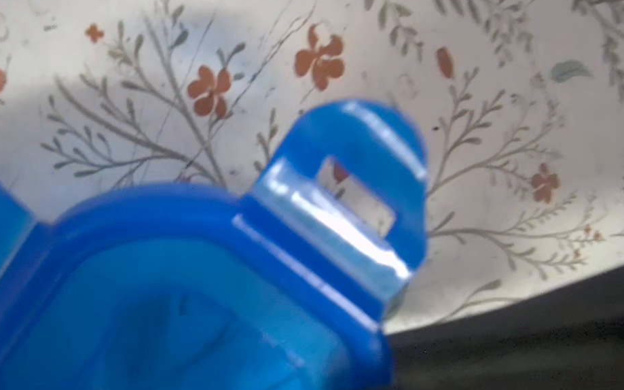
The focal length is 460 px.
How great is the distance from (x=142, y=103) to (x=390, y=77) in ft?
0.253

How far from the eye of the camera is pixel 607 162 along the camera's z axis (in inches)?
8.56

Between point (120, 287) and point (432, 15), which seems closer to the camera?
point (120, 287)

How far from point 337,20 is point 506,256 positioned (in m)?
0.098

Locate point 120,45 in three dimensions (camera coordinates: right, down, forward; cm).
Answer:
(-4.3, -3.2, 9.8)

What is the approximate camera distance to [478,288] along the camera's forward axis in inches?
6.95

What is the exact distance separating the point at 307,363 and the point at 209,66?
69mm

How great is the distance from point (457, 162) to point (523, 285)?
2.06 inches

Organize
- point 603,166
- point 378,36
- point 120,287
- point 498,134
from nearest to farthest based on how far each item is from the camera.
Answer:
point 120,287, point 378,36, point 498,134, point 603,166

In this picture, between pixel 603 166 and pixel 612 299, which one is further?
pixel 603 166

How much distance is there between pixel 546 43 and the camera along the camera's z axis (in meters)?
0.193

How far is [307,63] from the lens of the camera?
0.131 metres

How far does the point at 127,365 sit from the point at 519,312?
72mm

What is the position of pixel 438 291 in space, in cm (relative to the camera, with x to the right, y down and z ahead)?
(3.6, 2.9, 16.5)

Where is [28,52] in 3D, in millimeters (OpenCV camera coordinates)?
(-59, -29, 85)

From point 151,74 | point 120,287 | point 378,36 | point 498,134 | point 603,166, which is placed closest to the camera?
point 120,287

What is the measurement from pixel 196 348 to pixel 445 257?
0.320 feet

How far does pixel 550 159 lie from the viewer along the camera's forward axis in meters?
0.197

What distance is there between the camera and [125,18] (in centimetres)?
9.9

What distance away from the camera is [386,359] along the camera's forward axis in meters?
0.106

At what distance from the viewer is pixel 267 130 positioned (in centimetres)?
12.3

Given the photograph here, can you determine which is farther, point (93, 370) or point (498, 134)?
point (498, 134)

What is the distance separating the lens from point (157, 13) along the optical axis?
0.103 meters
